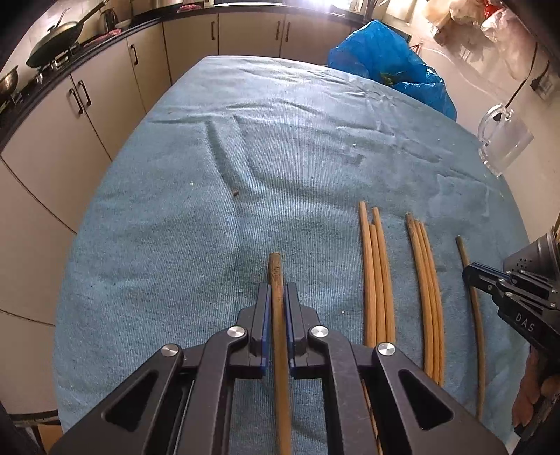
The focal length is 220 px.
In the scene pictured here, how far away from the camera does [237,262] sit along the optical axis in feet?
0.44

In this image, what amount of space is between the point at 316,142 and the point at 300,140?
0.055 feet

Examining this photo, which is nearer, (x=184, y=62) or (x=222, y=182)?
(x=222, y=182)

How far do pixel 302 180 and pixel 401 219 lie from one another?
0.308 feet

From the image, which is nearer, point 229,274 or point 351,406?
point 351,406

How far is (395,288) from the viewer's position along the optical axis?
13.8 centimetres

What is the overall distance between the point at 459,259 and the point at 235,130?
0.844 feet

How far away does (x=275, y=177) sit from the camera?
166 mm

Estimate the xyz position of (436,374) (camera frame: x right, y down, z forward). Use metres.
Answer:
(0.120, 0.106, 0.103)

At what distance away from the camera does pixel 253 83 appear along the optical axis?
23.7 cm

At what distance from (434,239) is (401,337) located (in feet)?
0.33

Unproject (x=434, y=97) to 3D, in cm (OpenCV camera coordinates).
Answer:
(38.4, -33.5, 33.8)

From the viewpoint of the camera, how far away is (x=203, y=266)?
12.9 cm

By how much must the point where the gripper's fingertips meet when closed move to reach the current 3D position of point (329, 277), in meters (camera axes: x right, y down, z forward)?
(0.034, -0.006, 0.006)

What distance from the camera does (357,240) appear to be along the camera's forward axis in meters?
0.15

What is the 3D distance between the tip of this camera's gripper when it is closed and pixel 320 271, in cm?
3.1

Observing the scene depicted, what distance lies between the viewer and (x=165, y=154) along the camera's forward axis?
0.17m

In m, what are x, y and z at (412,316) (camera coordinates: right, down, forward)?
(0.101, 0.061, 0.130)

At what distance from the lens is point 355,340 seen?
0.12 meters

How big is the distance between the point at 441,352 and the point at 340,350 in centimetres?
12.5

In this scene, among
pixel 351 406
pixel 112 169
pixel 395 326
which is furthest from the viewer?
pixel 112 169

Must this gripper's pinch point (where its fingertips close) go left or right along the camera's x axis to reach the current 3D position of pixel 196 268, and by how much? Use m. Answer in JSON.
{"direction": "left", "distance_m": 0.051}

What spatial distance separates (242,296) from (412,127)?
1.066 feet

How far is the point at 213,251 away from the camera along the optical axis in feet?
0.44

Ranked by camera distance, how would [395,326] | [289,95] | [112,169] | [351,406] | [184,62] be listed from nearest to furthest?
[351,406]
[395,326]
[112,169]
[289,95]
[184,62]

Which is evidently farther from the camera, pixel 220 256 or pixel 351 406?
pixel 220 256

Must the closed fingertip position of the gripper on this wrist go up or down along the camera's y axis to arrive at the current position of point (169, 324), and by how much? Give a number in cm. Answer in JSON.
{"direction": "down", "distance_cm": 2.0}
